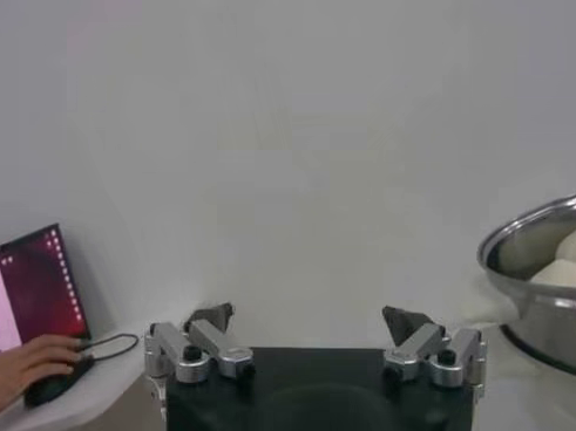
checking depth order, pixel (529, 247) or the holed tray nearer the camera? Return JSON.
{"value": null}
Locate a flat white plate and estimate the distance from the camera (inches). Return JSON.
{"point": null, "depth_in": null}
What distance separates the steamer from the camera (inches)? Return JSON.
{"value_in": 11.0}
how far away is the laptop from the camera in this shot
(in inches) Return JSON.
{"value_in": 33.5}
does pixel (385, 163) sit closer to the lens than pixel (11, 239) does
Return JSON.
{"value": true}
